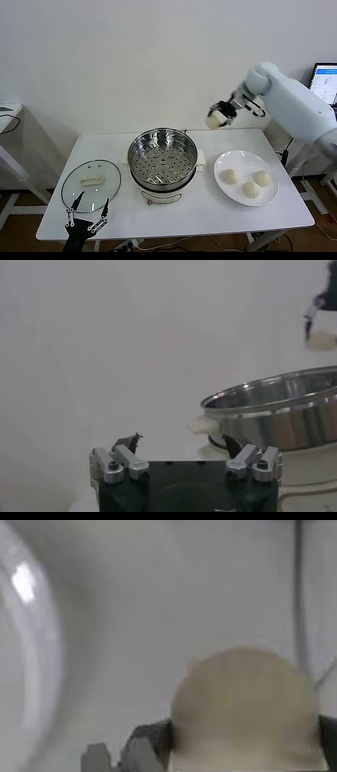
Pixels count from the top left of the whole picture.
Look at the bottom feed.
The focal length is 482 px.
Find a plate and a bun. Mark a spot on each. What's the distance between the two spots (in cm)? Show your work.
Plate: at (44, 644), depth ~ 41.4 cm
Bun: at (246, 711), depth ~ 22.3 cm
Difference in the image plane ~ 17.1 cm
Depth difference = 41.4 - 22.3 = 19.1 cm
Straight-line distance = sqrt(difference in the image plane**2 + depth difference**2) = sqrt(17.1**2 + 19.1**2) = 25.6 cm
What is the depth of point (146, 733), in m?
0.208
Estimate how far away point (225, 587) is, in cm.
50.9
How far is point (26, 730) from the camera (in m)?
0.417
